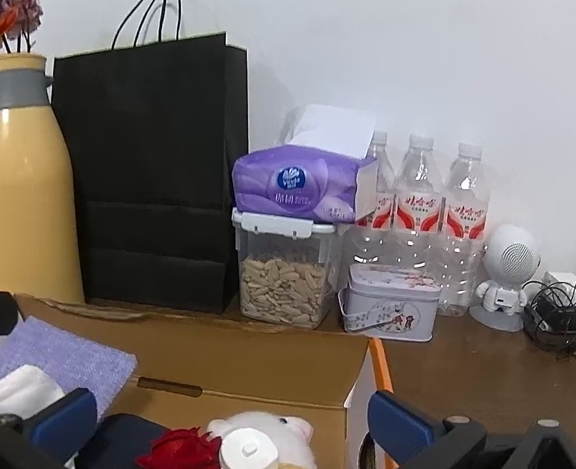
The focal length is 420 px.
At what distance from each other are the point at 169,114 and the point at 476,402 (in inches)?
17.35

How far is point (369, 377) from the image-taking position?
0.908ft

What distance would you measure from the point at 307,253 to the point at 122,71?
312 millimetres

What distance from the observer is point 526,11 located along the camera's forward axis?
0.463 meters

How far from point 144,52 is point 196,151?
14.2cm

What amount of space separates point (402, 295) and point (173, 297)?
274 millimetres

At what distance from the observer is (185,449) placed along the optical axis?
17.8cm

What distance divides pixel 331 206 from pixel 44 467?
1.234ft

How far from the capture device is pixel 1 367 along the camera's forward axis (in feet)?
0.741

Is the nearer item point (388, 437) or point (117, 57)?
point (388, 437)

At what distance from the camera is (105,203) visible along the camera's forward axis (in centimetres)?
49.3

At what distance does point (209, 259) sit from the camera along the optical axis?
18.95 inches

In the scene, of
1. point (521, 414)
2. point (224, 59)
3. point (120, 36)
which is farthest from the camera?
point (120, 36)

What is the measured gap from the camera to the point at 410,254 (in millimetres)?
519

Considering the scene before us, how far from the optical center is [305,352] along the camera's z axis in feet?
1.015

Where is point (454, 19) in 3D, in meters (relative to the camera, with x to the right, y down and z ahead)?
(0.233, -0.298, 0.486)

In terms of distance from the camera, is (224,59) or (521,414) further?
(224,59)

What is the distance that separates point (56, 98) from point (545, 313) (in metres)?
0.722

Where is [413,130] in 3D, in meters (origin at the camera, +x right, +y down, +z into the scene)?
(0.168, -0.141, 0.530)

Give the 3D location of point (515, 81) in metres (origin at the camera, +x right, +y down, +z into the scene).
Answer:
(0.320, -0.220, 0.493)

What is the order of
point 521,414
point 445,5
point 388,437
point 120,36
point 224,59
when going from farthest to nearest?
point 120,36 → point 445,5 → point 224,59 → point 521,414 → point 388,437

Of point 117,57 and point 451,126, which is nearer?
point 117,57

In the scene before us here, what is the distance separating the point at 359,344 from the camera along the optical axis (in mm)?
303
